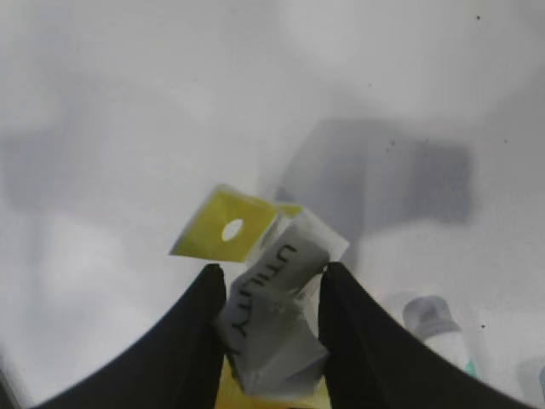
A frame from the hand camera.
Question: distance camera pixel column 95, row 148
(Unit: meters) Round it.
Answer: 0.14 m

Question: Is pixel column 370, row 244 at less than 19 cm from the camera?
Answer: Yes

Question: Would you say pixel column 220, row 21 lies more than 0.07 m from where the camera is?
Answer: Yes

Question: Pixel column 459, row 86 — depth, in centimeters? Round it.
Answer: 13 cm

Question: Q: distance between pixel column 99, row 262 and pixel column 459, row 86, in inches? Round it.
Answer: 5 in

